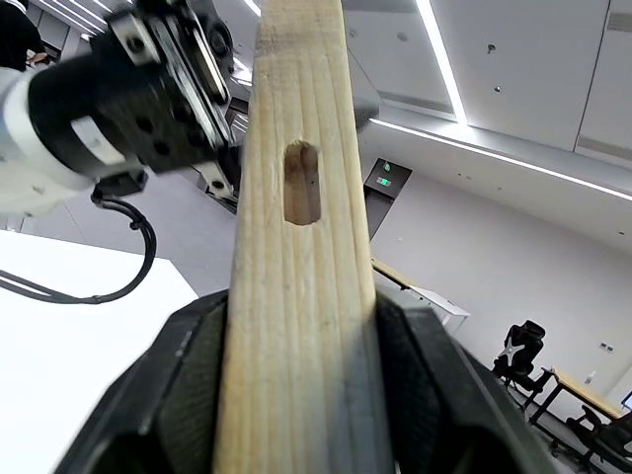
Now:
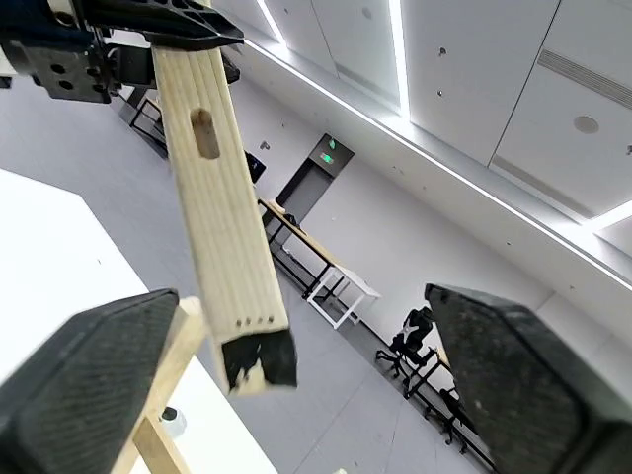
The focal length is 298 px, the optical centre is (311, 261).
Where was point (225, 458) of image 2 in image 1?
out of view
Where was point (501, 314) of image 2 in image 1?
on the gripper
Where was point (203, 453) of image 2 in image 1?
out of view
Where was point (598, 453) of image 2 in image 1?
on the gripper
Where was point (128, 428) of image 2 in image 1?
on the gripper
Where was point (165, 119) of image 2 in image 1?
moved
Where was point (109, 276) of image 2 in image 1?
hidden
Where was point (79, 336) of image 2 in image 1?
on the gripper
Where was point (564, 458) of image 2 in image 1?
on the gripper
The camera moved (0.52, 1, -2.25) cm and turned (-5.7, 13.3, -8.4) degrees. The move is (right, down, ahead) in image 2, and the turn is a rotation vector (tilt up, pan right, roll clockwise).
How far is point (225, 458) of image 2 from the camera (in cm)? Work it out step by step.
Same point in image 1: out of view, so can't triangulate
Depth by eye ~ 41.5 cm
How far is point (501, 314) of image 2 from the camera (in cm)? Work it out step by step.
Same point in image 1: it moves with the camera, so can't triangulate
Depth by eye ~ 6.8 cm
